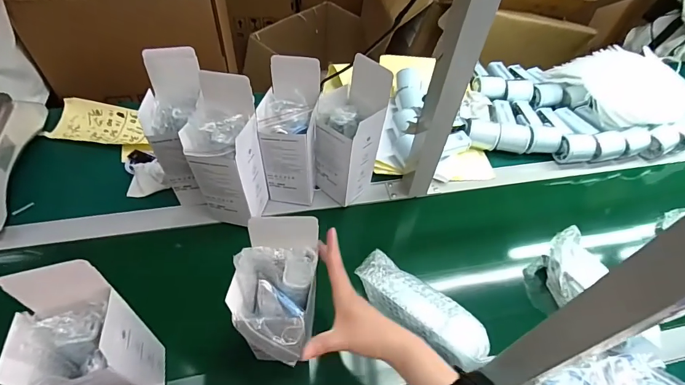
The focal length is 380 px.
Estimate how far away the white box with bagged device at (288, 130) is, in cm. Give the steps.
Endpoints: (290, 56), (282, 202)
Real span ≈ 23.1 cm
Apparent span = sqrt((290 - 282)^2 + (202 - 56)^2) = 146 px
Distance = focal length * real span / apparent span = 380 * 23.1 / 146 = 60.1 cm
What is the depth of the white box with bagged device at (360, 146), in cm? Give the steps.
Endpoints: (364, 55), (331, 199)
Real span ≈ 23.5 cm
Apparent span = sqrt((364 - 331)^2 + (199 - 55)^2) = 148 px
Distance = focal length * real span / apparent span = 380 * 23.5 / 148 = 60.3 cm
